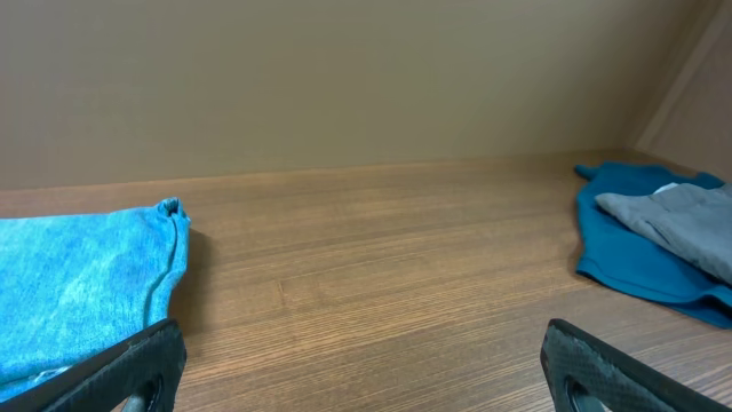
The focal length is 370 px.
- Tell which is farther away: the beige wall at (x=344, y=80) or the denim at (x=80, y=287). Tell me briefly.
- The beige wall, by depth.
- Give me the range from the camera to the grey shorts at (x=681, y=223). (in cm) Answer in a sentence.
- Its depth is about 50.7 centimeters.
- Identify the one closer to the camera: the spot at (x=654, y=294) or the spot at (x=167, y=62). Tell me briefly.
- The spot at (x=654, y=294), I think.
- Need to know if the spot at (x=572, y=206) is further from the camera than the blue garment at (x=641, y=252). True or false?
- True
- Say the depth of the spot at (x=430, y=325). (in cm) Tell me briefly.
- 34.7 centimeters, roughly.
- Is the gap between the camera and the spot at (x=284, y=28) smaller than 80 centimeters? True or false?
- True
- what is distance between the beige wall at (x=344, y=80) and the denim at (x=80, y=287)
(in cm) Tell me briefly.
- ~43.6 centimeters
